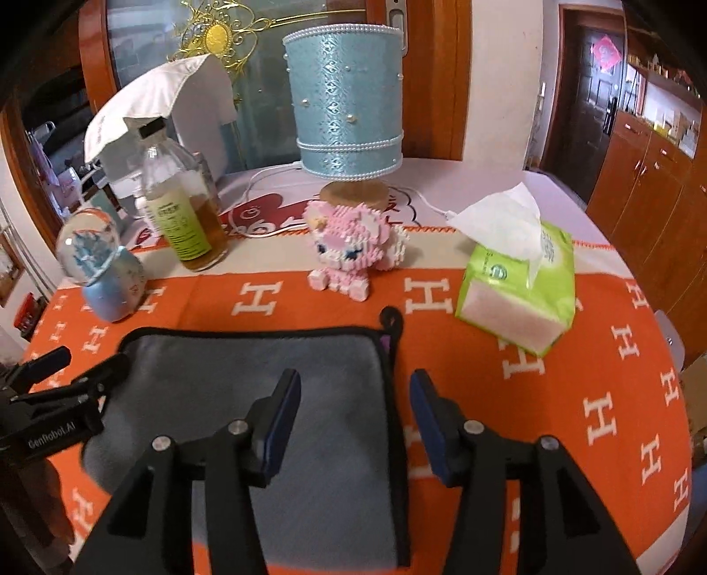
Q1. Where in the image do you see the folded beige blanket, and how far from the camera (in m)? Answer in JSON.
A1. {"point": null, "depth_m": null}

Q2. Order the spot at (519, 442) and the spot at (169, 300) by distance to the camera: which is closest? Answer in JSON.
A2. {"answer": "spot at (519, 442)"}

